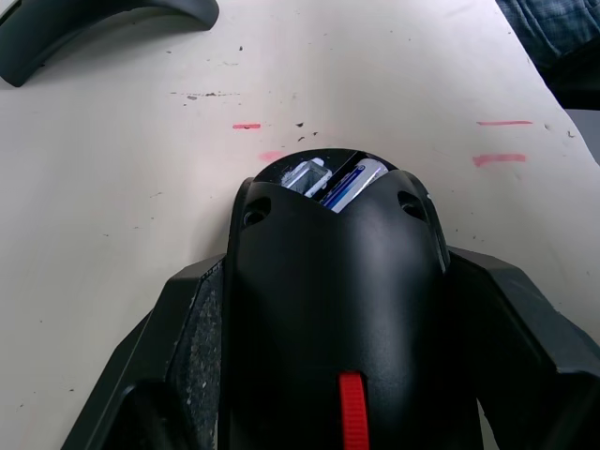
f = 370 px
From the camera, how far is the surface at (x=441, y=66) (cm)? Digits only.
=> 16.9
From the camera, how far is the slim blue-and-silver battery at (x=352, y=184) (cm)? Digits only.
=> 10.1
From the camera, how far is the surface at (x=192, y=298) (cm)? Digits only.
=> 6.7
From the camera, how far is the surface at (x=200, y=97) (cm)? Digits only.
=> 15.7
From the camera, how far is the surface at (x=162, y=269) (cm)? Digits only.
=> 11.0
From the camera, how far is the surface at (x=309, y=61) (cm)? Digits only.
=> 17.1
